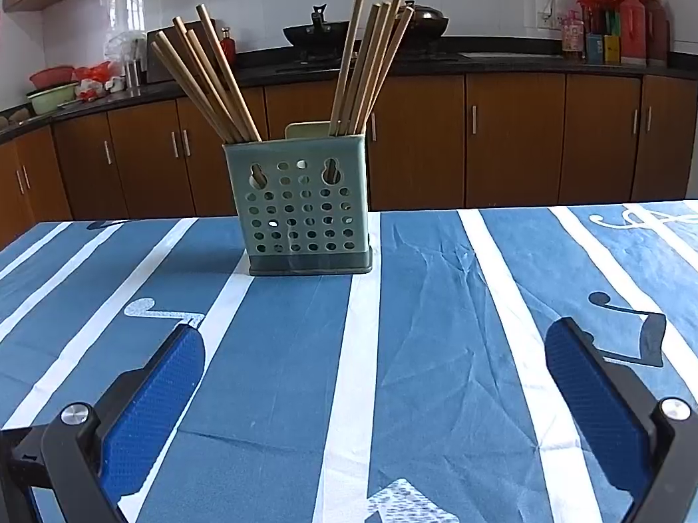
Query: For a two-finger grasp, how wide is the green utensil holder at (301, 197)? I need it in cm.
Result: Approximately 12.8 cm.
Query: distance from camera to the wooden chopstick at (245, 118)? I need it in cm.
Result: Approximately 34.4 cm.
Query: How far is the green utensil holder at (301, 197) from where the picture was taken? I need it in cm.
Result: Approximately 38.2 cm.
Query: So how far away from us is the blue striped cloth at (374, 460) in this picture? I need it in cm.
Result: Approximately 21.1 cm.
